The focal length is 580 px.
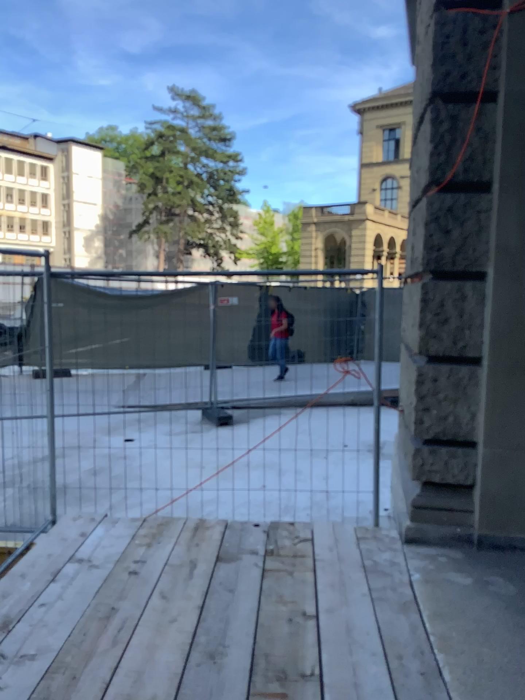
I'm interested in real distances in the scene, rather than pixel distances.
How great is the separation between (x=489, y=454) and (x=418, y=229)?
1.38 meters

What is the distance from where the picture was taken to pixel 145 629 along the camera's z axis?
264cm

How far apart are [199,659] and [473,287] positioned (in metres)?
2.44

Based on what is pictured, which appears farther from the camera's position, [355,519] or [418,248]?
[355,519]

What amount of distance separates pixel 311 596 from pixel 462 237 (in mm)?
2157

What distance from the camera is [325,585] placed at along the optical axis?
10.0 feet

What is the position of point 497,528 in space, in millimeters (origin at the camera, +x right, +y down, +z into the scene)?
(1400, 1099, 3428)

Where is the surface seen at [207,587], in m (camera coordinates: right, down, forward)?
(-0.28, 1.28, 3.01)

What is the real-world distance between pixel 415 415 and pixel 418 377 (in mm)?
237

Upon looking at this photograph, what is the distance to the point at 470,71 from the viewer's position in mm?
3309

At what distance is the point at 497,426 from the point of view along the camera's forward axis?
130 inches

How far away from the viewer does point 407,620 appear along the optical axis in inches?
107

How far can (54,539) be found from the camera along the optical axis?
3.54 metres

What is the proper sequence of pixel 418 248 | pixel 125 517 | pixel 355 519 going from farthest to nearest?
pixel 355 519, pixel 125 517, pixel 418 248

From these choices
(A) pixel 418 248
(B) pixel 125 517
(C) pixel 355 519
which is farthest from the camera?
(C) pixel 355 519

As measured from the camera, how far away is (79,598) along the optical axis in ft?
9.46

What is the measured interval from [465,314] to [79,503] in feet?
9.50

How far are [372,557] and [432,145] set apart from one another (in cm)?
245

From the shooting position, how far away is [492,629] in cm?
266

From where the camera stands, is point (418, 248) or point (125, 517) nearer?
point (418, 248)

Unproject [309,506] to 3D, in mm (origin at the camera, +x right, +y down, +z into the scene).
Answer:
(403, 1384, 4895)

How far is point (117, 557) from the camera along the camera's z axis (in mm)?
3318
